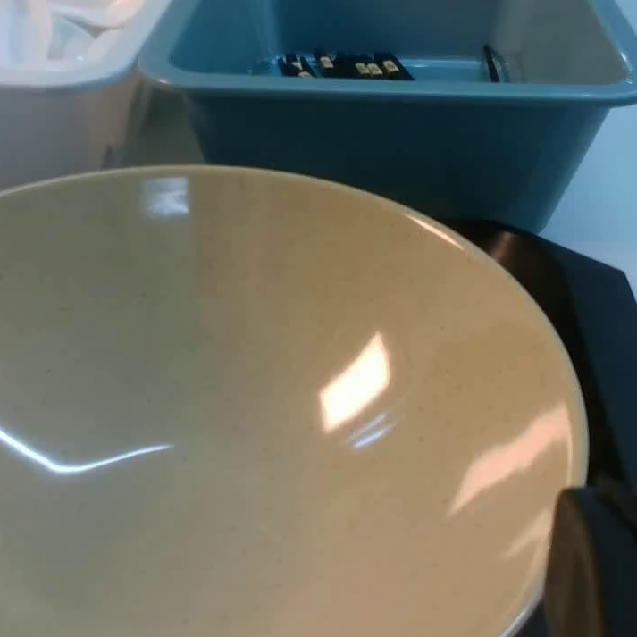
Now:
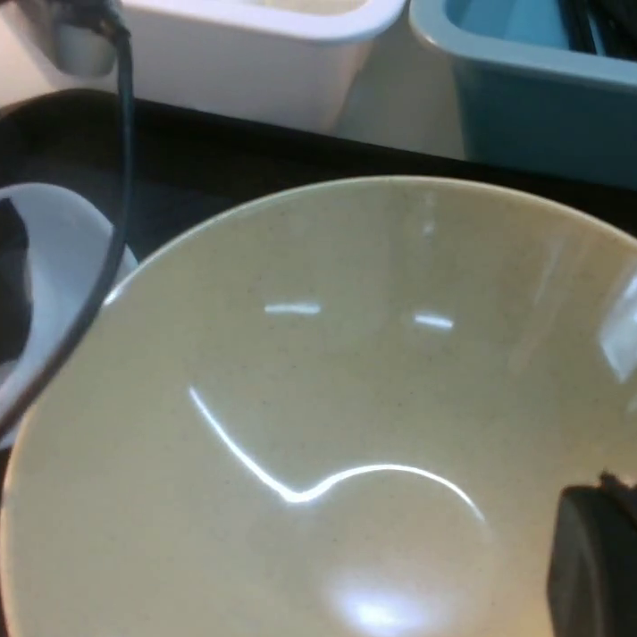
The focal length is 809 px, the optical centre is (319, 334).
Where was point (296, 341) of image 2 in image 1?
[46, 345]
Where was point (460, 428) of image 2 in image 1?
[232, 413]
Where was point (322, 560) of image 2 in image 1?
[90, 563]
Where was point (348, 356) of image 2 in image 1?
[107, 357]
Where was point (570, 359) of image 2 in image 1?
[322, 317]
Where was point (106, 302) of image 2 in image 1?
out of view
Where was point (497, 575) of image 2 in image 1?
[282, 541]
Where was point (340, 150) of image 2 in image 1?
hidden
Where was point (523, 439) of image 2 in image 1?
[294, 408]
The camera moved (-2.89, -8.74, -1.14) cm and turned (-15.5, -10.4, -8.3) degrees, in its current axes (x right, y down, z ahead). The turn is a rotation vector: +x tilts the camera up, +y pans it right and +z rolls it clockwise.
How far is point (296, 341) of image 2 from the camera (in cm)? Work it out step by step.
Same point in image 1: (46, 345)
Lens distortion: small
Corrected for the turn = (46, 345) rotated by (15.5, 10.4, 8.3) degrees = (212, 97)
Parallax in y = 97 - 341 = -244 px
Pixels from centre = 97 - 334 = -237 px
Depth = (focal length * move down - pixels from centre * move ahead) / parallax = (809 * (-8.74) - (-237) * (-1.14)) / (-244) = (-7070.66 - 270.18) / (-244) = -7340.84 / (-244) = 30.1 cm
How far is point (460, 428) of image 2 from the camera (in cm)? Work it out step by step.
Same point in image 1: (232, 413)
Lens distortion: small
Corrected for the turn = (232, 413) rotated by (15.5, 10.4, 8.3) degrees = (385, 190)
Parallax in y = 190 - 428 = -238 px
Pixels from centre = 190 - 334 = -144 px
Depth = (focal length * move down - pixels from centre * move ahead) / parallax = (809 * (-8.74) - (-144) * (-1.14)) / (-238) = (-7070.66 - 164.16) / (-238) = -7234.82 / (-238) = 30.4 cm
